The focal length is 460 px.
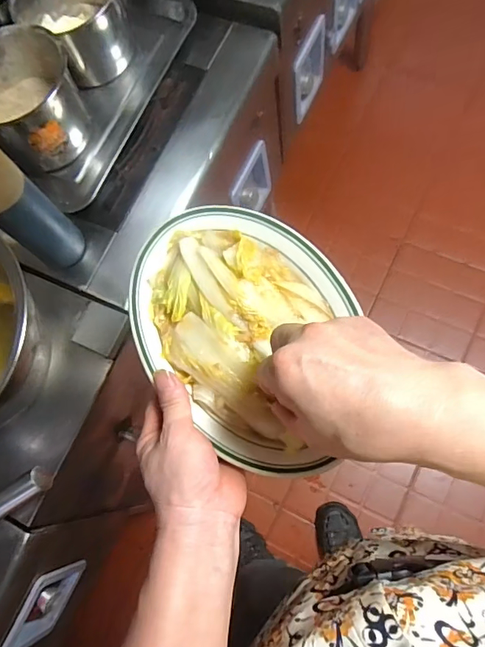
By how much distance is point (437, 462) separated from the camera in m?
0.238

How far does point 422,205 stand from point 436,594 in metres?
1.390

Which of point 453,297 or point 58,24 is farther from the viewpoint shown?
point 453,297

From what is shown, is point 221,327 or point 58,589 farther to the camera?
point 58,589

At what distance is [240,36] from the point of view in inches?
30.02

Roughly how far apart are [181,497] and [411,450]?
0.163 metres

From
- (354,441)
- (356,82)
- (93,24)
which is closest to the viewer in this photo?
(354,441)

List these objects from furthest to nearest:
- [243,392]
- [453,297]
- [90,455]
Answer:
[453,297] > [90,455] > [243,392]

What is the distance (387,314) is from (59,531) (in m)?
1.086

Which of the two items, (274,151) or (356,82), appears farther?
(356,82)

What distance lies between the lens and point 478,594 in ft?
0.838

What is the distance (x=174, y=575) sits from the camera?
0.301m

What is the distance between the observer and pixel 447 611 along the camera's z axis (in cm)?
24.5

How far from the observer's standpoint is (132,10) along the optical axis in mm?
825

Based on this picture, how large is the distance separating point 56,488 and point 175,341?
33.0cm

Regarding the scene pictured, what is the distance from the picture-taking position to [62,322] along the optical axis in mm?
659

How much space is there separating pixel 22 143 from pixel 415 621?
0.711m

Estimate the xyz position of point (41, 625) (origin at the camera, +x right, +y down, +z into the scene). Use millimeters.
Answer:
(-336, 506, 717)

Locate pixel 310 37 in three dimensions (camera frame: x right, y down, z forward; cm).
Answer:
(12.9, -53.7, 92.1)

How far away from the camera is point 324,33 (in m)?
0.975

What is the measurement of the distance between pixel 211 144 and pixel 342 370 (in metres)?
0.558

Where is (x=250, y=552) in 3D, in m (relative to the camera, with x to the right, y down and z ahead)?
(0.021, 0.616, 1.171)

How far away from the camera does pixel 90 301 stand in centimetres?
62.7
